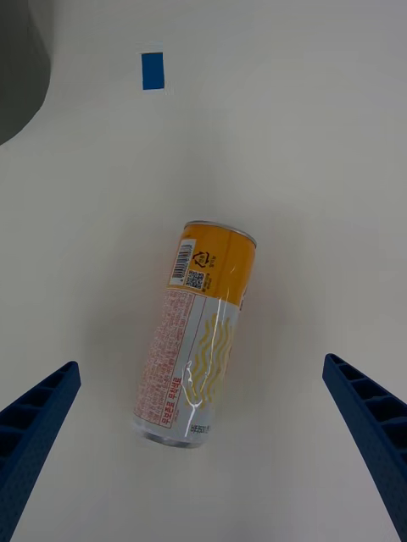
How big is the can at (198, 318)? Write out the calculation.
Physical size ~ 13.1 cm
Opposite edges: (164, 443), (224, 226)
Size in the image = sqrt((224 - 164)**2 + (443 - 226)**2) = 225 px
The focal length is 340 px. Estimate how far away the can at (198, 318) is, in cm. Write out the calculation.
Distance from the camera = focal length * physical size / size in the image = 340 * 13.1 / 225 = 19.8 cm
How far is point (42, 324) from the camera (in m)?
0.245
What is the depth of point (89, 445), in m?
0.229
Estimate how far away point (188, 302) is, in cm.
19.8
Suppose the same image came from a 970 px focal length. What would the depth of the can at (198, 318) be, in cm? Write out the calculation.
Distance from the camera = focal length * physical size / size in the image = 970 * 13.1 / 225 = 56.5 cm
